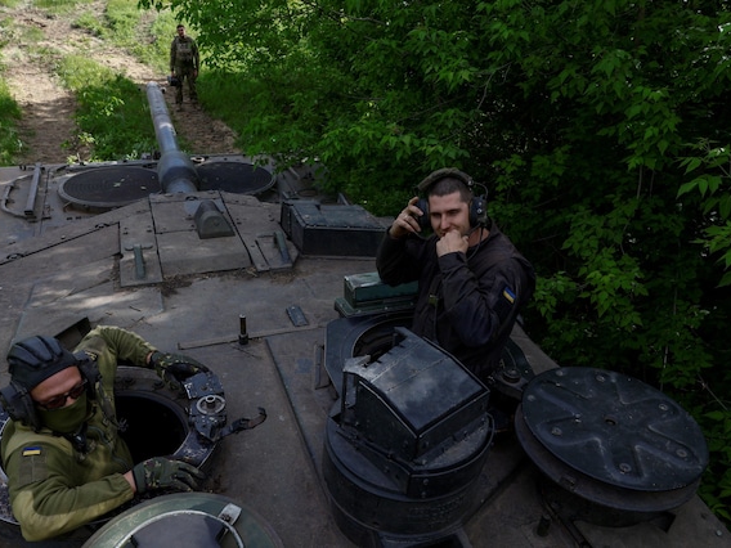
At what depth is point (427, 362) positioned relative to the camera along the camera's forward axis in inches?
107

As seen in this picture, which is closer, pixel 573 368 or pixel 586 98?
pixel 573 368

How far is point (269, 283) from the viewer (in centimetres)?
518

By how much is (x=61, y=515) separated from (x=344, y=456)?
1314 millimetres

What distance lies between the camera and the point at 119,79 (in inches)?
752

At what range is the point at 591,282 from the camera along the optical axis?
5.25 meters

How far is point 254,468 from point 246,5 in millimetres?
6690

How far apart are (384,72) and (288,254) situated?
3.05m

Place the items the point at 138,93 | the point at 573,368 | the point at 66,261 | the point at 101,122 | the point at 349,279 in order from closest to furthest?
the point at 573,368 < the point at 349,279 < the point at 66,261 < the point at 101,122 < the point at 138,93

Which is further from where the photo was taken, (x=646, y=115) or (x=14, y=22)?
(x=14, y=22)

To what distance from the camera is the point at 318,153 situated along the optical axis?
752 centimetres

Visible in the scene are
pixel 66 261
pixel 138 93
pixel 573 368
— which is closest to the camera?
pixel 573 368

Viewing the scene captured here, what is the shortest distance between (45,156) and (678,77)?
45.2 feet

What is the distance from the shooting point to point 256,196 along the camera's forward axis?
26.3ft

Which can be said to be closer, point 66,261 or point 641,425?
point 641,425

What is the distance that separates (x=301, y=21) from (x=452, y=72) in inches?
141

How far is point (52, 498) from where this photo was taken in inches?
101

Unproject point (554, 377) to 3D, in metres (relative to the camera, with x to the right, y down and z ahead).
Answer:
(1.16, 0.64, 3.47)

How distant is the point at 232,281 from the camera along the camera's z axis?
5163 mm

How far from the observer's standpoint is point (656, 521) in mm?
3009

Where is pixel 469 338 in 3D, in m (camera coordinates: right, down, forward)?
(0.56, 0.35, 3.06)

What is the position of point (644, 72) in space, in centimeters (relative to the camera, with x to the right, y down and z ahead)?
(269, -194, 543)

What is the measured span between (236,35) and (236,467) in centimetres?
688
